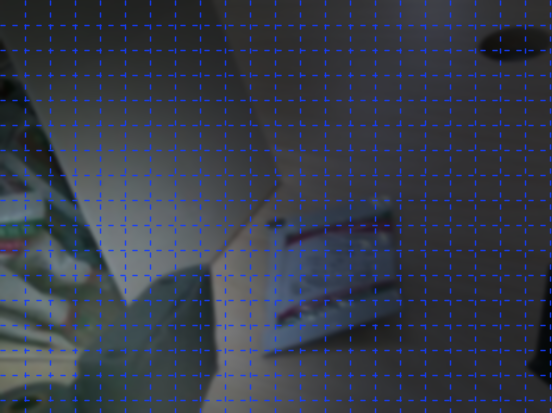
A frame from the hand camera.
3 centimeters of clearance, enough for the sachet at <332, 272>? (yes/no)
no
